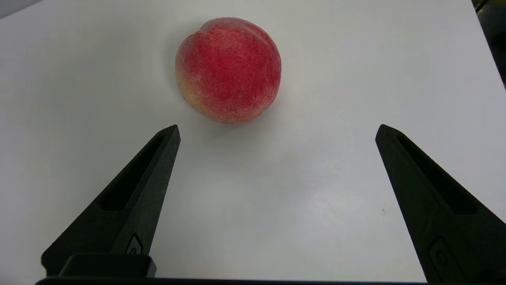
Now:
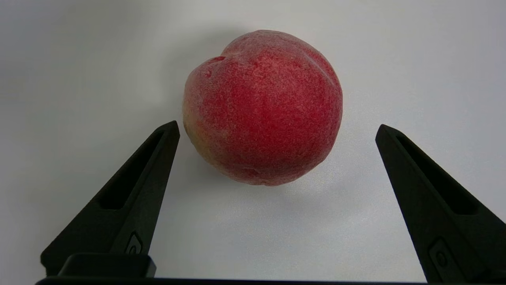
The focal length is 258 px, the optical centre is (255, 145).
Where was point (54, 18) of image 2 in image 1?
[98, 21]
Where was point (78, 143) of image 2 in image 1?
[109, 107]
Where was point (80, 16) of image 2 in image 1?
[116, 19]
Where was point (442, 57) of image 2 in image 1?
[382, 47]
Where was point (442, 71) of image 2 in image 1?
[382, 58]
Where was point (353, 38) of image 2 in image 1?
[311, 34]
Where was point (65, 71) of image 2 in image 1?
[103, 56]
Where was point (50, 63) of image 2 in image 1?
[94, 51]
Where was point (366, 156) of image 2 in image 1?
[323, 122]
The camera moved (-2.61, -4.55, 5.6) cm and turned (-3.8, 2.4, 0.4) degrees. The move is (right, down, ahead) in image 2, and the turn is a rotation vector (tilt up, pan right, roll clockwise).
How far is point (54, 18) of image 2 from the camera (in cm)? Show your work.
Match in image 1: (98, 21)
Lens distortion: small
Corrected for the turn = (98, 21) rotated by (3.8, -2.4, -0.4) degrees = (76, -3)
Disparity in x = 76 - 54 = 22 px
Pixels from centre = 76 - 255 = -179 px
Depth = (focal length * move right - pixels from centre * move ahead) / disparity = (258 * (-2.61) - (-179) * 5.6) / 22 = (-673.38 - (-1002.4)) / 22 = 329.02 / 22 = 15.0 cm
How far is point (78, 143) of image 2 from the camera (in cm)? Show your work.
Match in image 1: (109, 107)
Lens distortion: small
Corrected for the turn = (109, 107) rotated by (3.8, -2.4, -0.4) degrees = (92, 89)
Disparity in y = 89 - 143 = -54 px
Pixels from centre = 89 - 145 = -56 px
Depth = (focal length * move down - pixels from centre * move ahead) / disparity = (258 * (-4.55) - (-56) * 5.6) / (-54) = (-1173.9 - (-313.6)) / (-54) = -860.3 / (-54) = 15.9 cm
